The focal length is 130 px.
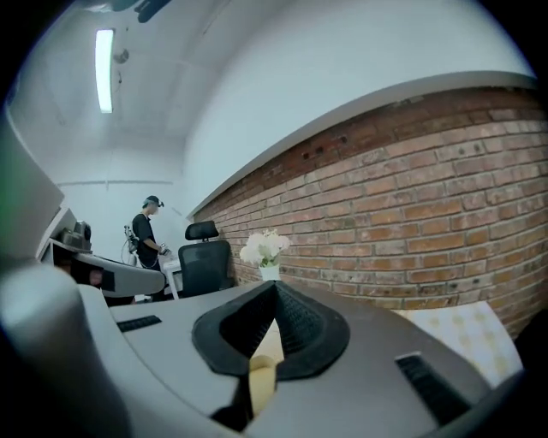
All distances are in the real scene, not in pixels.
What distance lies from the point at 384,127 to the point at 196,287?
5.468 feet

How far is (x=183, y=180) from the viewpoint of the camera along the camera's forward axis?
87.42 inches

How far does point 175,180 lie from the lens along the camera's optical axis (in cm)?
217.3

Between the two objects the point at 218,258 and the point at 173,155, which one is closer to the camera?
the point at 218,258

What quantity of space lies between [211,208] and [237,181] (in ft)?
2.227

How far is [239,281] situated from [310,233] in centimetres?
90.7

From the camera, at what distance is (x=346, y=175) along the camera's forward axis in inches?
19.36

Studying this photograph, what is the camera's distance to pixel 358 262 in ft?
1.553

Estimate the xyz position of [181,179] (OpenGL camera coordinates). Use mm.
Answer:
(-1935, 805, -2274)

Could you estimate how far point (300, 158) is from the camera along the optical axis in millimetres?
632

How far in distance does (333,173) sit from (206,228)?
1.218 m

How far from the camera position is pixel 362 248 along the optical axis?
462 millimetres

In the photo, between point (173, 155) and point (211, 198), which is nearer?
point (211, 198)

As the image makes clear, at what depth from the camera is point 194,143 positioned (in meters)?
1.609

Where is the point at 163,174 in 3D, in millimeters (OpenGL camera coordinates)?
(-2232, 875, -2017)

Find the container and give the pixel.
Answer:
(261, 376)

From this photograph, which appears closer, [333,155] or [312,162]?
[333,155]

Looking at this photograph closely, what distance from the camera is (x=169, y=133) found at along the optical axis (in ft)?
6.376
